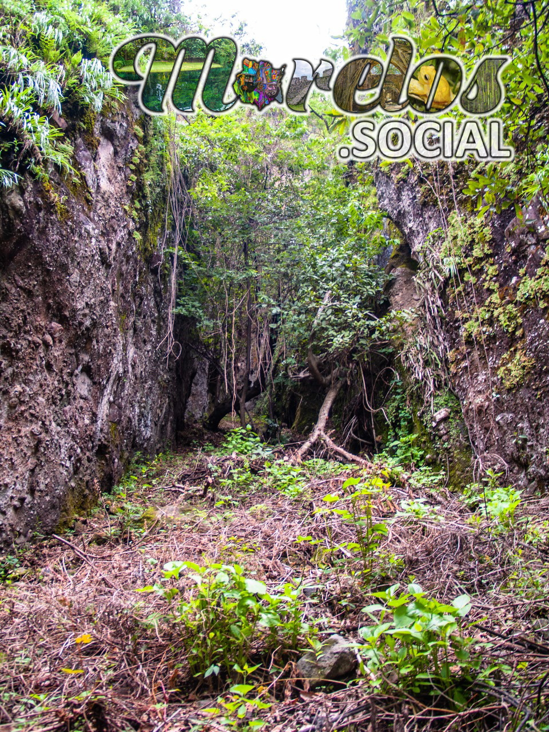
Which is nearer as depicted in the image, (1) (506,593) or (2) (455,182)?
(1) (506,593)

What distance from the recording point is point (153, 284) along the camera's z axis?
6383 mm

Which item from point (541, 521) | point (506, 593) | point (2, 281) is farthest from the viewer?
point (2, 281)

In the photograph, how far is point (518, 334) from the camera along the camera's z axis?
11.4 feet

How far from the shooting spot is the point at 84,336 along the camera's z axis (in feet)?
13.4

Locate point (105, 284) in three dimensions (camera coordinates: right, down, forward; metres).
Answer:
(-1.82, -0.88, 4.51)

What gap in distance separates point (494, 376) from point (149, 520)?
3330mm

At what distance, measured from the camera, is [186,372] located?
845cm

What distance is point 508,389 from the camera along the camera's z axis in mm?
3543

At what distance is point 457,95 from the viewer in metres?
2.13

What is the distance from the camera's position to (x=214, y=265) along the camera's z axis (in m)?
7.77

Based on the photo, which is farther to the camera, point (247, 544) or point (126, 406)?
point (126, 406)

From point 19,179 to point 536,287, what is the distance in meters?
3.98

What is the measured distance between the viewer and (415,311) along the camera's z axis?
5.29 m

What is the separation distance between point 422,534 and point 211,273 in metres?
5.87

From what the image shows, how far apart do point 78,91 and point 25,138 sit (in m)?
1.30

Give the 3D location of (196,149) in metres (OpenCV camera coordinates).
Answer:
(-1.34, -3.73, 7.22)

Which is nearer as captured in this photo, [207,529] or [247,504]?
[207,529]

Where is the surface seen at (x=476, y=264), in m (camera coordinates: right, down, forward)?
(1.98, -0.99, 4.10)

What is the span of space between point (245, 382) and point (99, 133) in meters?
4.52

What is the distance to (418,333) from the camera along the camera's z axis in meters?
5.11

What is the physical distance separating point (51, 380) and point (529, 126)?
3.71 meters

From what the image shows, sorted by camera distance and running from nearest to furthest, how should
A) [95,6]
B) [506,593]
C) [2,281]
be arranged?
[506,593] → [2,281] → [95,6]
